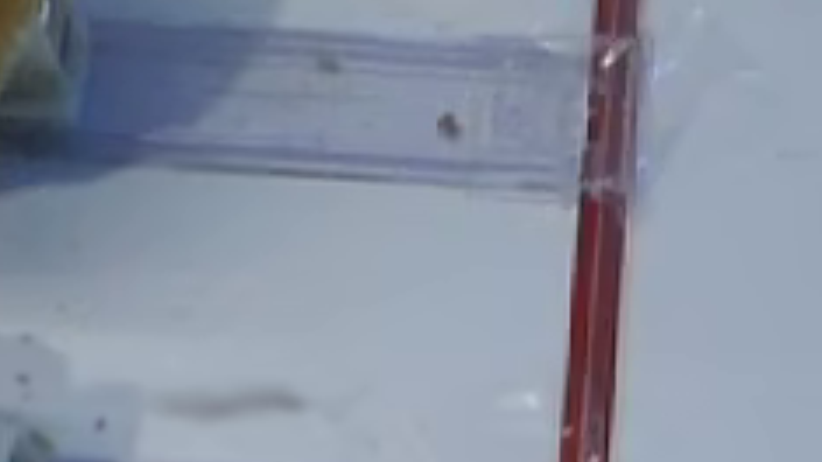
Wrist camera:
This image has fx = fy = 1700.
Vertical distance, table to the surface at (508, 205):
0.0 cm
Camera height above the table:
33.4 cm
